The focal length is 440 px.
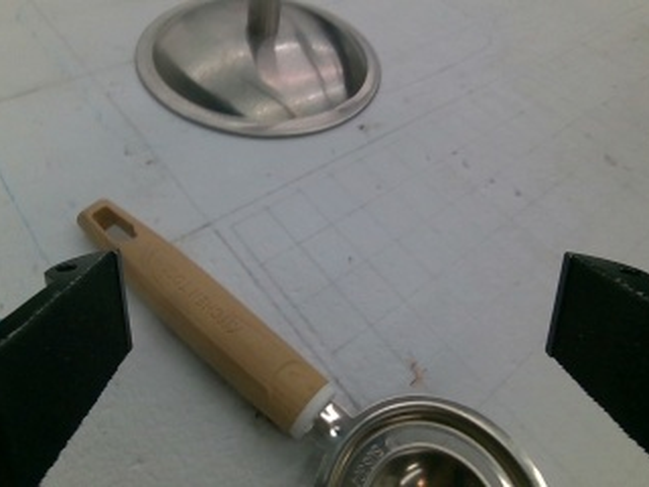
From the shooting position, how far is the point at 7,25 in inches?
9.86

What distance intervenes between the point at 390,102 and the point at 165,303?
181mm

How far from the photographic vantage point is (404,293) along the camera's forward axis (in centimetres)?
18.9

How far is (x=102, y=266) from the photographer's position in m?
0.082

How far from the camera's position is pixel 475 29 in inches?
13.21

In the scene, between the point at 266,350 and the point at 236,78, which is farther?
the point at 236,78

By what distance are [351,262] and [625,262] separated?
0.136 meters

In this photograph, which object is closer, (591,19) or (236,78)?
(236,78)

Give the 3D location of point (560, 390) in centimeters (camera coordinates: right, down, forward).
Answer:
(9.1, 5.7, 17.6)

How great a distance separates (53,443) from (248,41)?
0.250 metres

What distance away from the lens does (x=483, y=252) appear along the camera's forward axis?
21.0cm

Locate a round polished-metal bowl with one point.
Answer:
[426,451]

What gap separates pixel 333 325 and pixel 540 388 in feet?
0.273

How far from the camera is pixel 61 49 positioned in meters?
0.246

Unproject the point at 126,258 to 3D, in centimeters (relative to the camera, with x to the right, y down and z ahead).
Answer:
(-7.5, 0.6, 16.2)

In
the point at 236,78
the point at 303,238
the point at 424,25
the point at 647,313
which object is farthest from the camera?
the point at 424,25

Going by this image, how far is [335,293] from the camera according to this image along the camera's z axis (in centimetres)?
18.3

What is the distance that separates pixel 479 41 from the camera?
32.5cm
